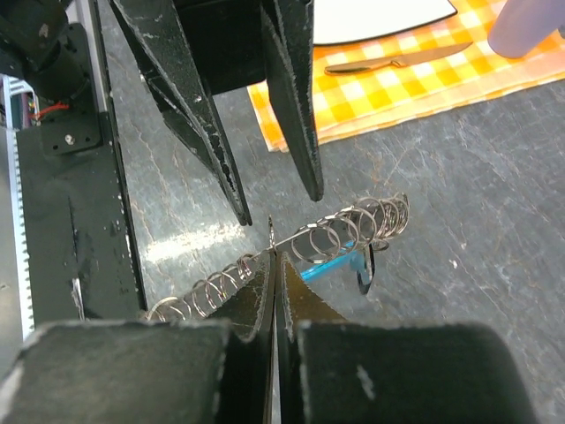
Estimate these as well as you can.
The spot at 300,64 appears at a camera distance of 13.3 cm.
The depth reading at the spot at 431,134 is 44.4 cm.
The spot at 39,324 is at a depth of 37.2 cm.
